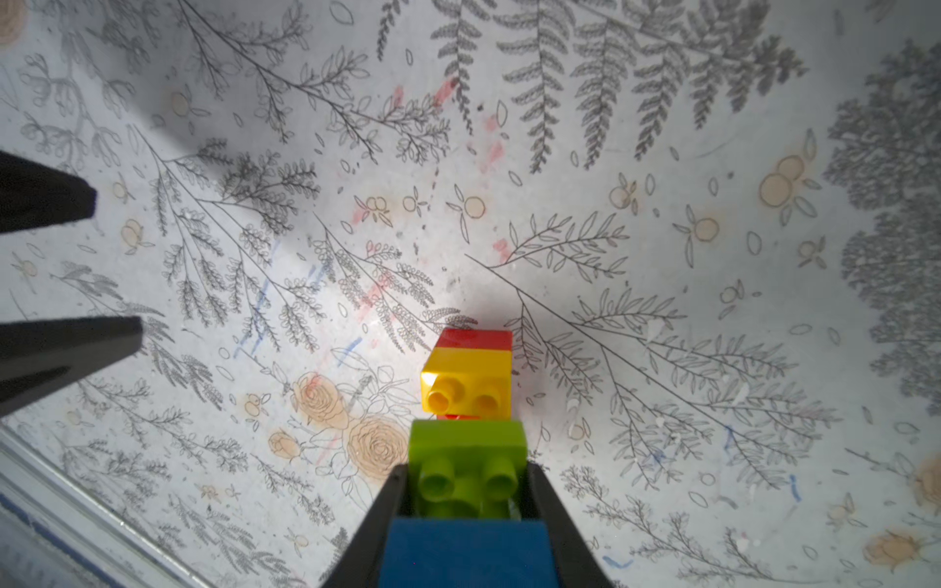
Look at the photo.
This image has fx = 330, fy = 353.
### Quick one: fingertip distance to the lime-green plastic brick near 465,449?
1.5 cm.

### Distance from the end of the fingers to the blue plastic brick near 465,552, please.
3.1 cm.

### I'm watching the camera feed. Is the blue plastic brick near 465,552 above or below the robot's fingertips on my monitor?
Below.

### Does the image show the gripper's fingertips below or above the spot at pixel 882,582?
Above.

